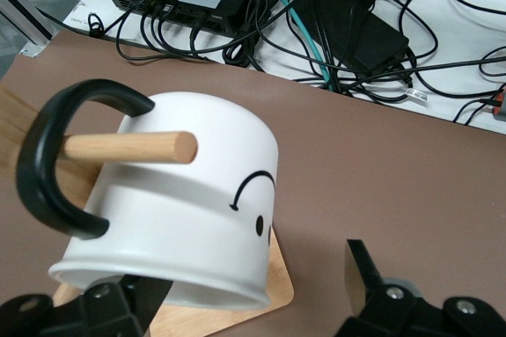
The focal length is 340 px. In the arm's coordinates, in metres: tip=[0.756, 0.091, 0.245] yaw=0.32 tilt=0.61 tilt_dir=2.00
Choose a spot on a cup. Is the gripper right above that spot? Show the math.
Cup: at (190, 200)
Going straight down, the gripper lands at: (258, 262)
Gap right in the image ≈ -0.022 m
Gap up in the image ≈ 0.018 m
Image right, in the arm's axes = (cos(yaw), sin(yaw)) = (cos(0.32), sin(0.32)) = (0.949, 0.315)
Image up, in the arm's axes = (-sin(yaw), cos(yaw)) = (-0.315, 0.949)
Move = gap right · image right + gap up · image up = -0.022 · (0.949, 0.315) + 0.018 · (-0.315, 0.949) = (-0.027, 0.010) m
New position = tip + move = (0.756, 0.091) + (-0.027, 0.010) = (0.729, 0.101) m
Distance to move = √((-0.027)² + 0.010²) = 0.029 m
Lined up (within 0.02 m)? 0.029 ≥ 0.02, so no
